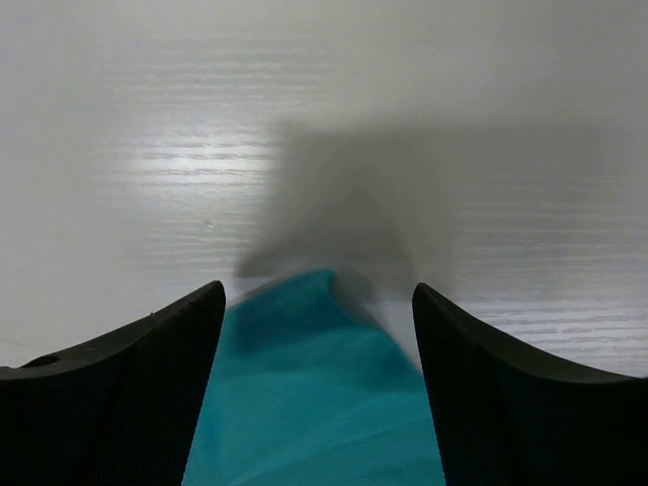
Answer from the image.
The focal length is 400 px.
Find the depth of the spot at pixel 64,187.
(1) 0.048m (2) 0.281m (3) 0.087m (4) 0.156m
(4)
Let me check the distance from the spot at pixel 192,91 to the spot at pixel 64,187.
(1) 0.068m (2) 0.034m
(1)
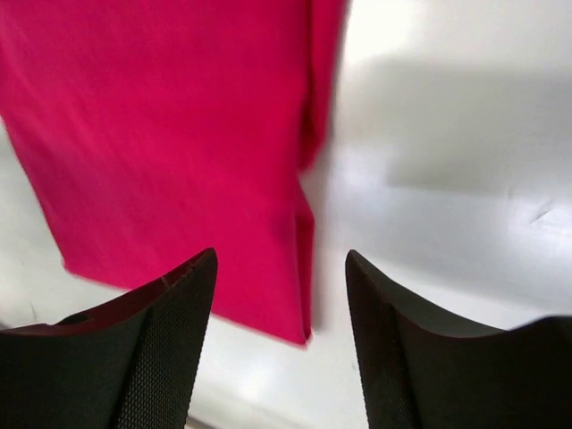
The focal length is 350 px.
Find the depth of the spot at pixel 367,248.
(1) 0.108m (2) 0.034m (3) 0.060m (4) 0.193m
(4)
Let me check the distance from the spot at pixel 496,78 to the spot at pixel 166,334.
(1) 0.054m (2) 0.143m (3) 0.034m (4) 0.088m
(2)
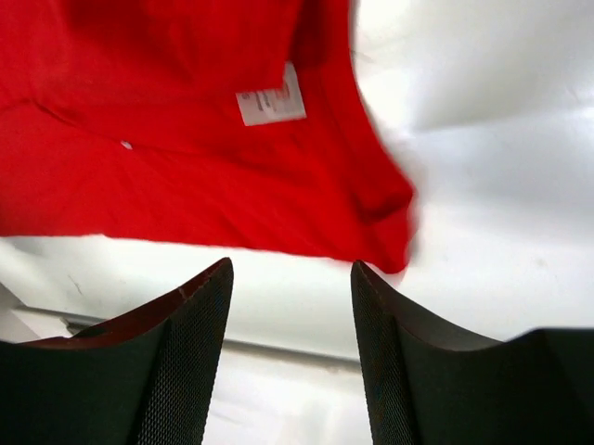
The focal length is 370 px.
Find the depth of the spot at pixel 412,222.
(1) 0.101m (2) 0.203m
(2)
Let me check the distance from the spot at pixel 561,290 to the spot at pixel 412,222.
(1) 0.137m (2) 0.088m (3) 0.213m (4) 0.333m
(2)
